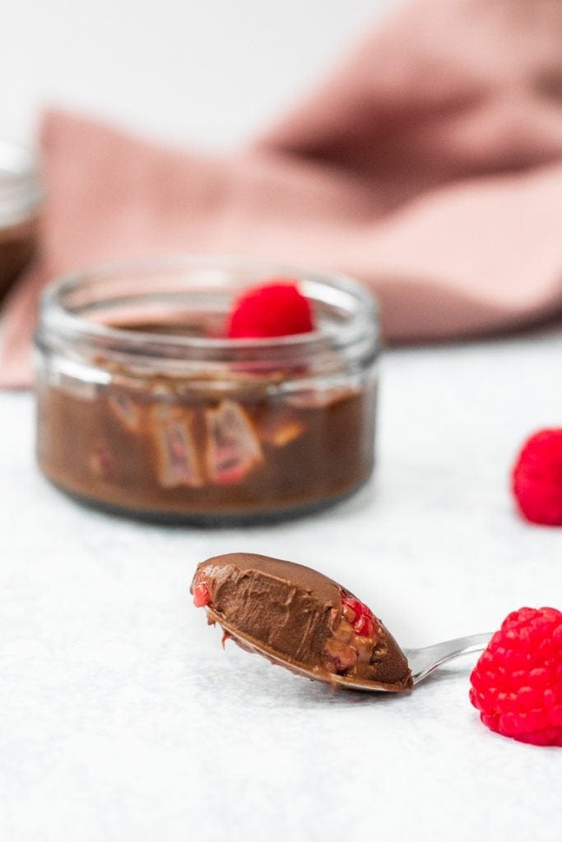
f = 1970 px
Q: Need the fresh raspberry located at 271,312's length.
A: roughly 2.0 cm
Q: What's the length of the vector from the fresh raspberry located at 271,312 to the small glass jar located at 202,393?
A: roughly 3.1 cm
Q: Could a parallel gripper set to 4 cm close around the small glass jar located at 202,393?
A: no
Q: If you measured the jar rim located at 203,345 with a tape, what would you get along its longest side?
A: roughly 8.4 cm
Q: Which is the closer of the two, the metal spoon located at 414,659 or the fresh raspberry located at 271,312?
A: the metal spoon
